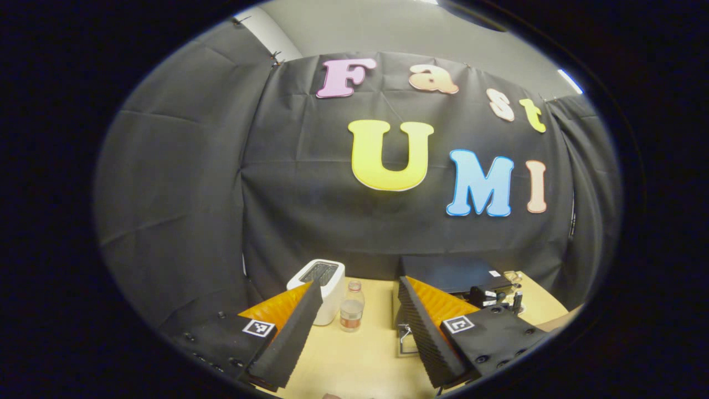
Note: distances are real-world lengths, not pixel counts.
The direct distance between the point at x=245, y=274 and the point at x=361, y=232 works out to 67.3 centimetres.
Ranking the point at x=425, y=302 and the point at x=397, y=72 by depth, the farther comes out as the point at x=397, y=72.
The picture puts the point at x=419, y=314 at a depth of 8.2 centimetres.
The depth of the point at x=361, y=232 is 71.6 centimetres.
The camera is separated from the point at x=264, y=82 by 62.0 centimetres.
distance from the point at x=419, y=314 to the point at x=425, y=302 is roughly 1.8 centimetres
